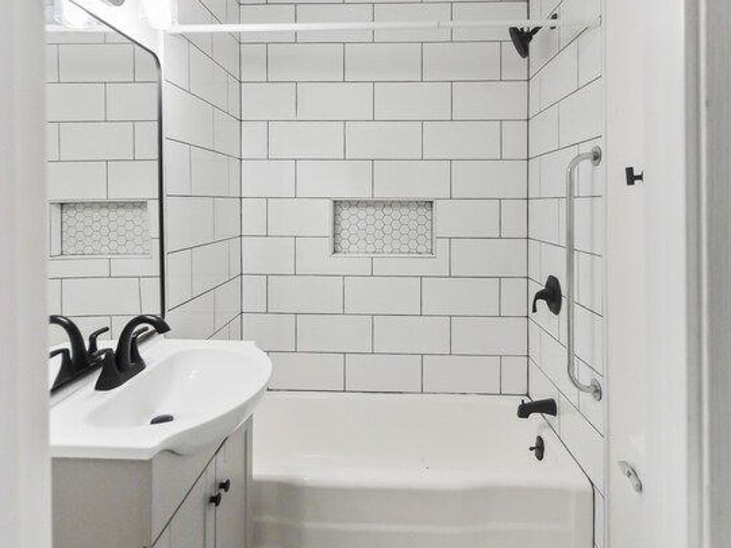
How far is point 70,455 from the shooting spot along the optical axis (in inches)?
41.6

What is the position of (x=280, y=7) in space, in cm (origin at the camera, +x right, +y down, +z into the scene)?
(-39, -124, 274)

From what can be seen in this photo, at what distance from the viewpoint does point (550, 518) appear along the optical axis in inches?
73.7

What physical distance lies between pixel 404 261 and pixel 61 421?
178cm

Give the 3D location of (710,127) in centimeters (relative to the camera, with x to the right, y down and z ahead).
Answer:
(29, -12, 48)

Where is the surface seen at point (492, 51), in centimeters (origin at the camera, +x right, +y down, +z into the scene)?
(57, -100, 263)

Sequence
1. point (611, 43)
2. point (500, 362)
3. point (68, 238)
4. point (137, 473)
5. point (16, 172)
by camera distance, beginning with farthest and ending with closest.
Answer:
point (500, 362) → point (611, 43) → point (68, 238) → point (137, 473) → point (16, 172)

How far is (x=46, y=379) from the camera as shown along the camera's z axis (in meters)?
0.42

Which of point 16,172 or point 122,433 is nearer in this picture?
point 16,172

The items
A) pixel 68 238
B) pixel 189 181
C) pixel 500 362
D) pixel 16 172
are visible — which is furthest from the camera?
pixel 500 362

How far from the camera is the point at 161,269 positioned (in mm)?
1857

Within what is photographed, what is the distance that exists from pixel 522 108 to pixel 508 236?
579mm

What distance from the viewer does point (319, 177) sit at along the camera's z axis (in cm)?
272

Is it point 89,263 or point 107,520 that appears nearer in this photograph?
point 107,520

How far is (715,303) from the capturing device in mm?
484

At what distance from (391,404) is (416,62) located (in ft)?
5.14

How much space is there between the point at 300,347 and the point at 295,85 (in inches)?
48.1

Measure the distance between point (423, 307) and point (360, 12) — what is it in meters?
1.39

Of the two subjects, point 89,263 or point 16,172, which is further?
point 89,263

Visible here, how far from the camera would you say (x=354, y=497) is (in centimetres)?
187

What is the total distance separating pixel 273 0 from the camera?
2737 millimetres

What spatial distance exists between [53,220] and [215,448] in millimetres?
662

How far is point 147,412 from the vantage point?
58.6 inches
